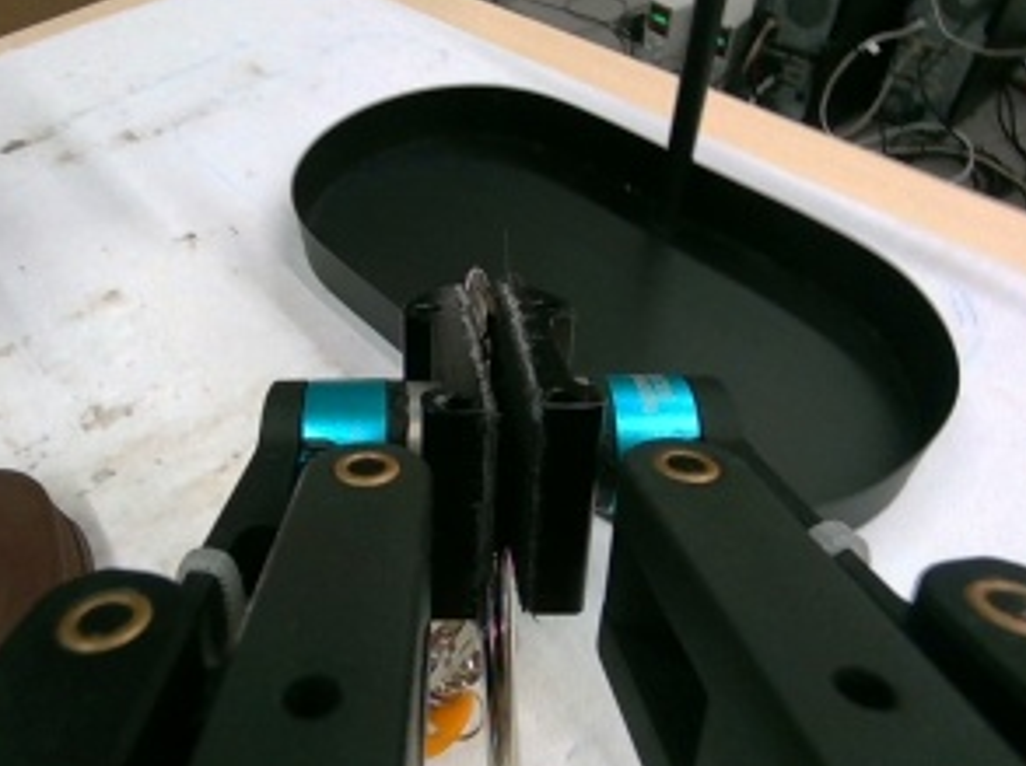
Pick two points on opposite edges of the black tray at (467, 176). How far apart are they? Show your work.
Actual span ≈ 29.4 cm
Opposite edges: (307, 155), (948, 410)
Apparent span = √((948 − 307)² + (410 − 155)²) = 690 px
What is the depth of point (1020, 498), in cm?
25.2
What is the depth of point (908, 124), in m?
1.460
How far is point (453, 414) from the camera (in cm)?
8.3
